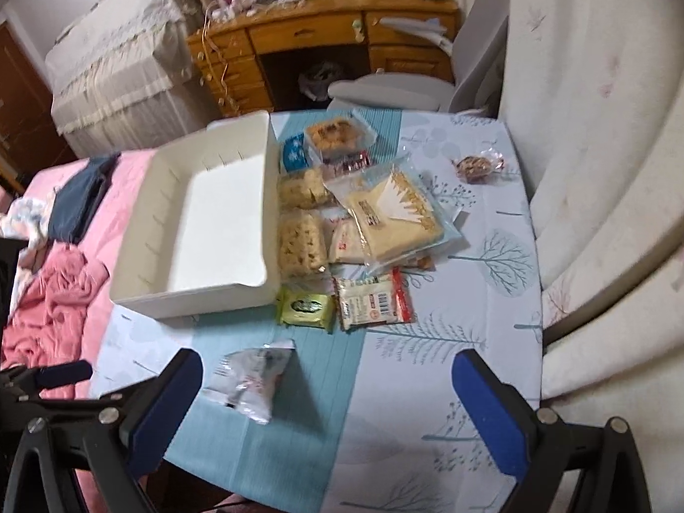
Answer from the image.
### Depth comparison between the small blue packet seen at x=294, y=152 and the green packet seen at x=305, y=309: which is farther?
The small blue packet.

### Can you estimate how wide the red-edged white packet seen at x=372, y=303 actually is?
5.6 centimeters.

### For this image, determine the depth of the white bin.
47.5 centimeters.

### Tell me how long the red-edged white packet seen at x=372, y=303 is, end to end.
8.2 centimeters.

